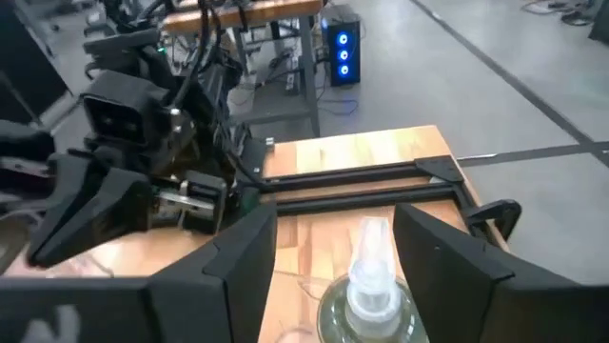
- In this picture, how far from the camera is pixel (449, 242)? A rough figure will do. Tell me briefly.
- The camera's distance to pixel (449, 242) comes out to 74 mm.
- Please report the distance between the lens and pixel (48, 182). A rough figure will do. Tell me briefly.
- Pixel (48, 182) sits 235 mm from the camera.
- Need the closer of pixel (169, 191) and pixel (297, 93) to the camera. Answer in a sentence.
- Of pixel (169, 191) and pixel (297, 93), the one in front from the camera's view is pixel (169, 191).
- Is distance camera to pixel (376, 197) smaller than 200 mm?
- no
